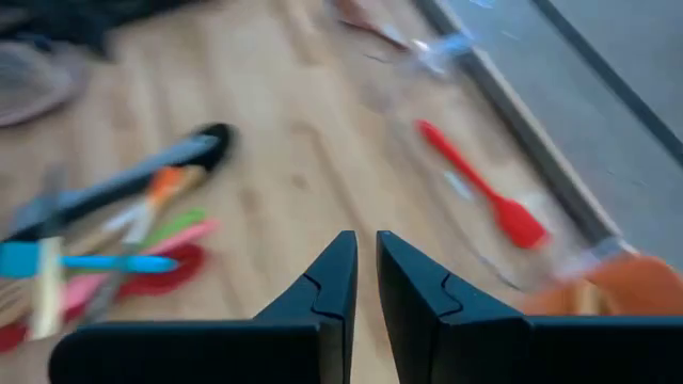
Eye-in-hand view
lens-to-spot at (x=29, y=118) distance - 48.7 centimeters.
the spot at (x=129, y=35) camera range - 54.1 centimeters.
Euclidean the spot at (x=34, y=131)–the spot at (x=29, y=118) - 2.5 centimeters.
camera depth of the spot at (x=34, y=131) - 47.9 centimeters.
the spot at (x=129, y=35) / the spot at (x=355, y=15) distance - 35.7 centimeters.
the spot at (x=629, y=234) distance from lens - 39.2 centimeters.
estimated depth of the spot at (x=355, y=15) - 53.5 centimeters.
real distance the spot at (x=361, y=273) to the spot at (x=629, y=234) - 31.0 centimeters.
